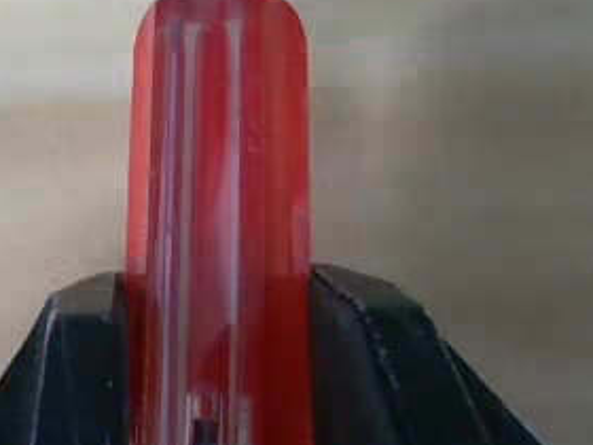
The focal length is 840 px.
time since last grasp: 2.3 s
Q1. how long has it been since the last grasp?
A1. 2.3 s

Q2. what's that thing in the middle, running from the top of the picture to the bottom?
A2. a shiny, see-through red screwdriver handle

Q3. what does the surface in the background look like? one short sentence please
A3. it's a plain, pale beige-grey surface that looks blurry.

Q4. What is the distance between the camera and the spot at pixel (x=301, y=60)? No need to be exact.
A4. 11 cm

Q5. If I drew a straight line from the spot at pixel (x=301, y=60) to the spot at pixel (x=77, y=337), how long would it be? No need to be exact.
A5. 5 cm

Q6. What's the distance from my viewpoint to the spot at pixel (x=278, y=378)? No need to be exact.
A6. 10 cm

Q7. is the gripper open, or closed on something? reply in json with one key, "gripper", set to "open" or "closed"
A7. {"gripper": "closed"}

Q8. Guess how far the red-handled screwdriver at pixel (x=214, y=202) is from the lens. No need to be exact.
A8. 10 cm

